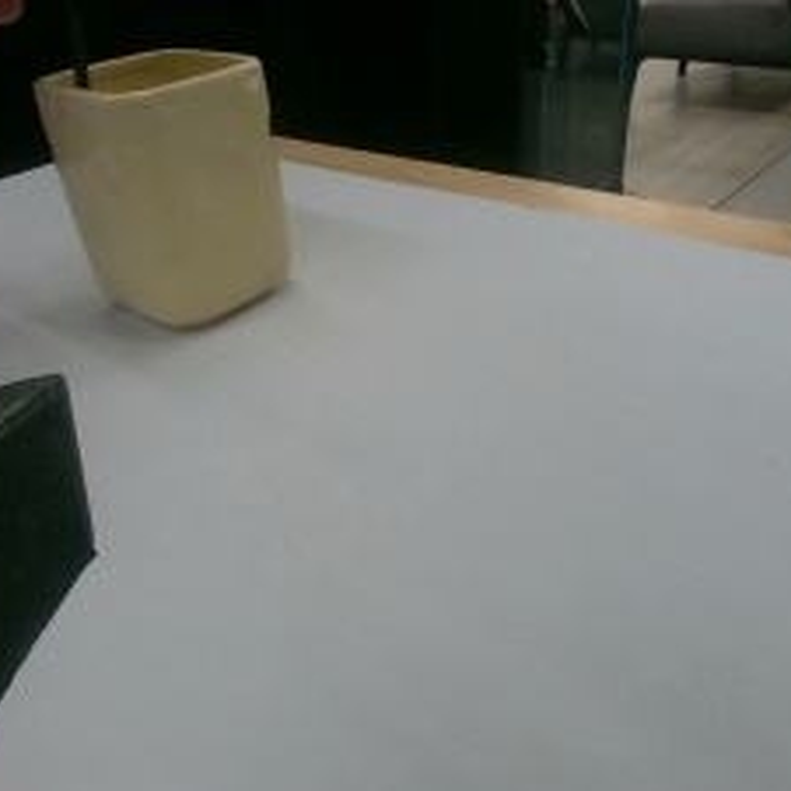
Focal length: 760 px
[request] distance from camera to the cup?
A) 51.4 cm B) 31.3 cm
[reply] B
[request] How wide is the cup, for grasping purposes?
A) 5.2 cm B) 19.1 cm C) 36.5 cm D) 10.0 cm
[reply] D
